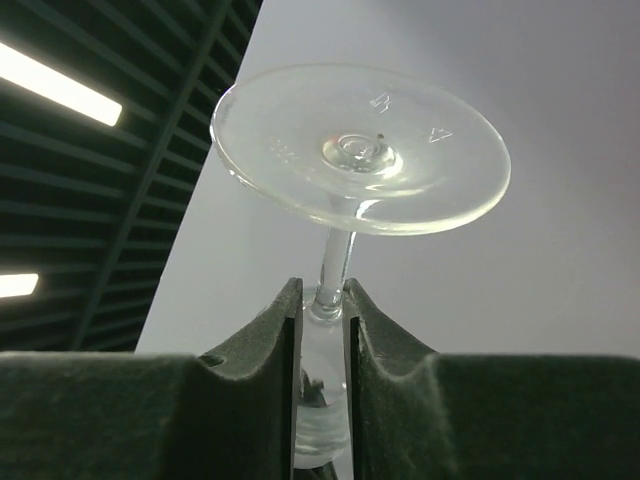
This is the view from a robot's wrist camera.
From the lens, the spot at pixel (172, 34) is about 195.8 cm away.
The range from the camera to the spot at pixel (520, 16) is 54.6 cm.
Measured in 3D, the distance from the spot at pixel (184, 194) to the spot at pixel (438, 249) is 242.2 cm.
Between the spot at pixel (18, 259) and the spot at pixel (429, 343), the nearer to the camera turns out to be the spot at pixel (429, 343).
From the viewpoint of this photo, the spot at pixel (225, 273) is 68.9 cm away.
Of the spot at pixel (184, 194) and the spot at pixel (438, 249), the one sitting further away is the spot at pixel (184, 194).
